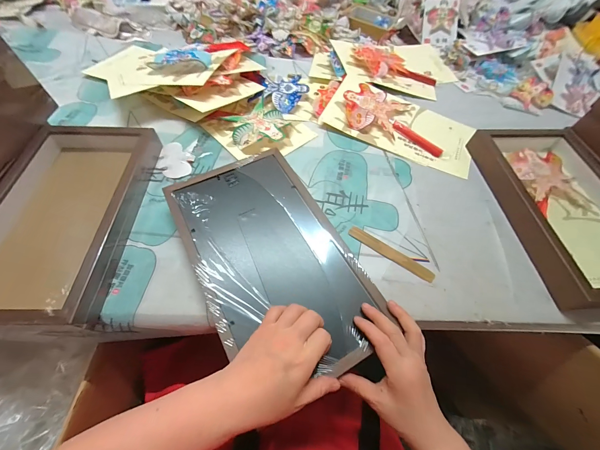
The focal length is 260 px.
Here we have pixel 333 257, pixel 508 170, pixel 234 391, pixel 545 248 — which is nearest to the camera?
pixel 234 391

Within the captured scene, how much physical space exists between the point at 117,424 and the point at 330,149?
1.674 feet

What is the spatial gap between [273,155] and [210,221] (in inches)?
6.34

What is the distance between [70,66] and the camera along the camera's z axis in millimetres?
677

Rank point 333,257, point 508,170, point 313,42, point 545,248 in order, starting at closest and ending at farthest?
point 333,257
point 545,248
point 508,170
point 313,42

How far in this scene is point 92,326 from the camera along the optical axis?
1.157 ft

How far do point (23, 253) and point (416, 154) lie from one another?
28.89 inches

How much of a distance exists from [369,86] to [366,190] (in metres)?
0.298

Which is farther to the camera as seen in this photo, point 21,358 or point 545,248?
point 21,358

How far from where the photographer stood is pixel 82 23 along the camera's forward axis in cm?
77.9

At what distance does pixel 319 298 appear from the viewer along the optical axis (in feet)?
1.128

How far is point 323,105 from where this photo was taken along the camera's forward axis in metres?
0.599

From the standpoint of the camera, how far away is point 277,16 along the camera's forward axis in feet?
2.612

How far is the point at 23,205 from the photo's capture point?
0.438 metres

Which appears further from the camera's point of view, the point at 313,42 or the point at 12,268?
the point at 313,42

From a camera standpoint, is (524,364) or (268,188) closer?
(268,188)

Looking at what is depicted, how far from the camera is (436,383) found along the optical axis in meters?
0.611

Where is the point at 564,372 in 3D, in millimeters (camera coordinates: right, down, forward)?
(449, 250, 447)

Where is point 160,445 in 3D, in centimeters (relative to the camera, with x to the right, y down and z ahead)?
(-11.5, 18.3, 21.8)

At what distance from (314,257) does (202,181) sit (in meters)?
0.221

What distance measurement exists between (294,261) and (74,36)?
94.1 cm

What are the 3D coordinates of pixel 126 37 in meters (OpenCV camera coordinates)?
(-0.502, -0.545, 0.763)

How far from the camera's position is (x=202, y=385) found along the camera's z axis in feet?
0.818
